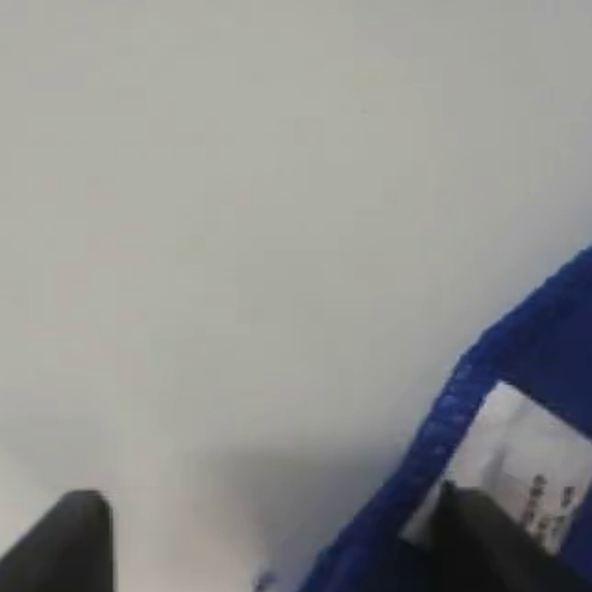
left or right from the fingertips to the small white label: right
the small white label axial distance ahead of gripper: 0.013 metres
